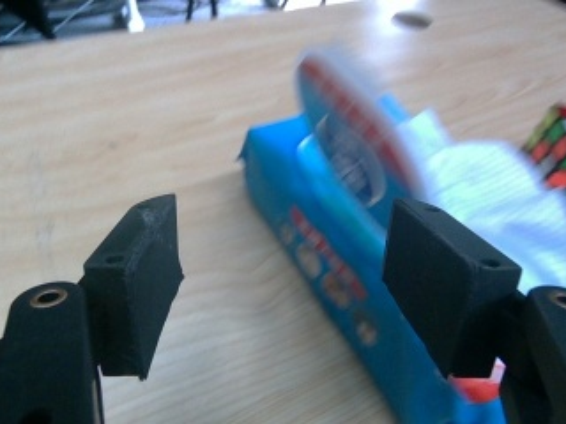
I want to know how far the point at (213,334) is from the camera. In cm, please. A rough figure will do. 22 centimeters.
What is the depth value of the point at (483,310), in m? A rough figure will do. 0.07 meters.
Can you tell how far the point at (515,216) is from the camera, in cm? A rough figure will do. 19 centimeters.
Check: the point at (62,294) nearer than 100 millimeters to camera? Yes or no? Yes.
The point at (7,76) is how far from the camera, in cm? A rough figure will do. 35 centimeters.
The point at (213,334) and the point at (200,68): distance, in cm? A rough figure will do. 29 centimeters.
